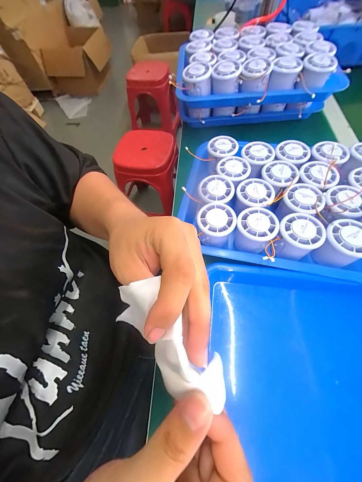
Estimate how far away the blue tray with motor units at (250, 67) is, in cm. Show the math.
Edge pixels: (175, 87), (345, 72)
Real span ≈ 38.9 cm
Span in the image = √((345 - 175)² + (87 - 72)²) = 171 px
Focal length ≈ 190 px
Distance = focal length × real span / span in the image = 190 × 38.9 / 171 = 43.2 cm
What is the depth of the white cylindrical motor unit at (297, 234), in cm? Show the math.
Edge pixels: (274, 242), (324, 242)
Real span ≈ 7.1 cm
Span in the image = 324 - 274 = 50 px
Distance = focal length × real span / span in the image = 190 × 7.1 / 50 = 27.0 cm
